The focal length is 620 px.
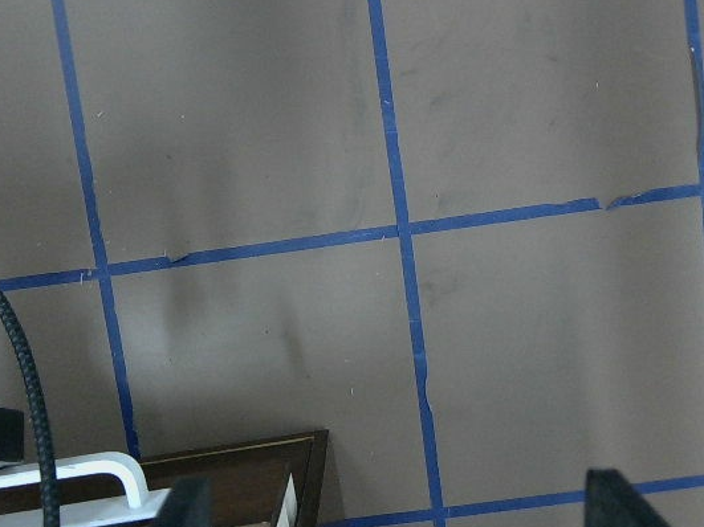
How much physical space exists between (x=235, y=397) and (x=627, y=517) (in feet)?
1.359

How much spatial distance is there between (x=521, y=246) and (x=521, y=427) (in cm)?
14.8

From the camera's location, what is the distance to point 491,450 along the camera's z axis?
1.666 ft

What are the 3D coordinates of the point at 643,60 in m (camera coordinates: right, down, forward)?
(0.223, -0.156, 0.473)

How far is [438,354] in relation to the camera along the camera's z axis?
499mm

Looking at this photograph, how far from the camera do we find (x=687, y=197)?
48.4 cm

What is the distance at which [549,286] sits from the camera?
49.3cm

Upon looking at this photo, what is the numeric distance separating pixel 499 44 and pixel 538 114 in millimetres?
62

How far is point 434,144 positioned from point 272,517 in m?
0.293

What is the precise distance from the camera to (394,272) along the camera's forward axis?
1.615 ft

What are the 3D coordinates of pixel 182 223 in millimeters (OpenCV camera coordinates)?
(-135, -32, 489)

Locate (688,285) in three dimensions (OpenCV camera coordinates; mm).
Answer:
(268, 17, 491)

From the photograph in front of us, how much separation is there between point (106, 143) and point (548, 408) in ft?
1.354

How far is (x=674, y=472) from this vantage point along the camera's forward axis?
50.8 cm

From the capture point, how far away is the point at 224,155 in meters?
0.483

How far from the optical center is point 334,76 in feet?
1.561

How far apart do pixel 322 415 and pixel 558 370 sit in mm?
195

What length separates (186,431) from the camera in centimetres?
50.8

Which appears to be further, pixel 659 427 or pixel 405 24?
pixel 659 427
